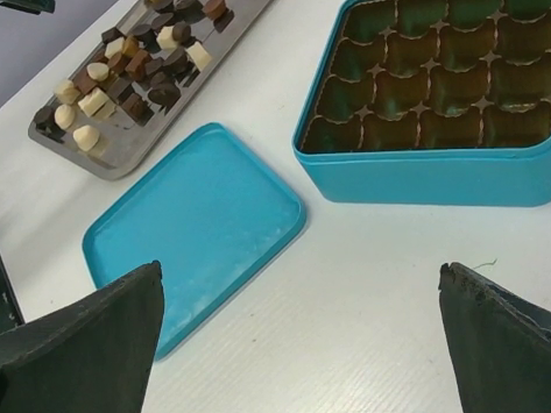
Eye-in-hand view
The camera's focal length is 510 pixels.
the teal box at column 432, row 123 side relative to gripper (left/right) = right
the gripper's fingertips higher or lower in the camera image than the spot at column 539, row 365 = higher
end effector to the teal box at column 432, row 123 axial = 0.19 m
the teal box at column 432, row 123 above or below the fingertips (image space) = above
